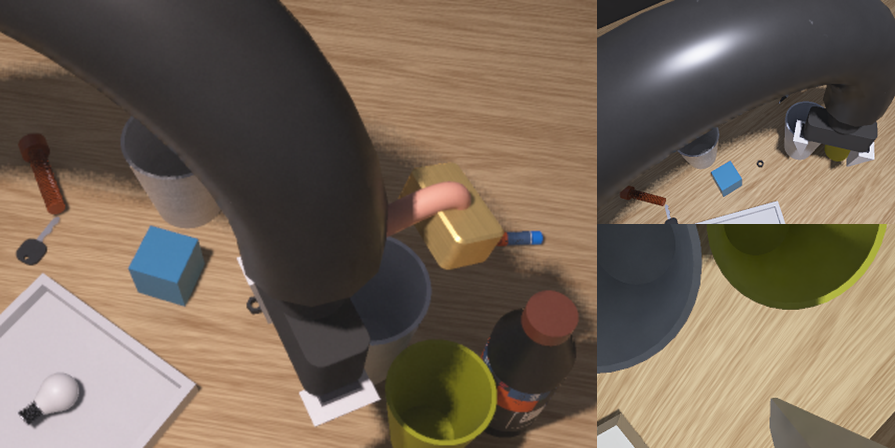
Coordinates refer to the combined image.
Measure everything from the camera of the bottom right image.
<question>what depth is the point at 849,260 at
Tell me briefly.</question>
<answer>From the viewpoint of this photo, the point at 849,260 is 5.8 inches away.</answer>
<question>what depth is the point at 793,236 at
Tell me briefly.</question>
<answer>From the viewpoint of this photo, the point at 793,236 is 8.3 inches away.</answer>
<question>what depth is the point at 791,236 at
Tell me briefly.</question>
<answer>From the viewpoint of this photo, the point at 791,236 is 8.3 inches away.</answer>
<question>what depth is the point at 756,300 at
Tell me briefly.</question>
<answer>From the viewpoint of this photo, the point at 756,300 is 5.4 inches away.</answer>
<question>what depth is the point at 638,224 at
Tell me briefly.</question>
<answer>From the viewpoint of this photo, the point at 638,224 is 8.0 inches away.</answer>
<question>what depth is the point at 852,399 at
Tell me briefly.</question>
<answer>From the viewpoint of this photo, the point at 852,399 is 10.8 inches away.</answer>
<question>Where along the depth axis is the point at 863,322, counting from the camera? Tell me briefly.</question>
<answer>From the lens, the point at 863,322 is about 10.0 inches away.</answer>
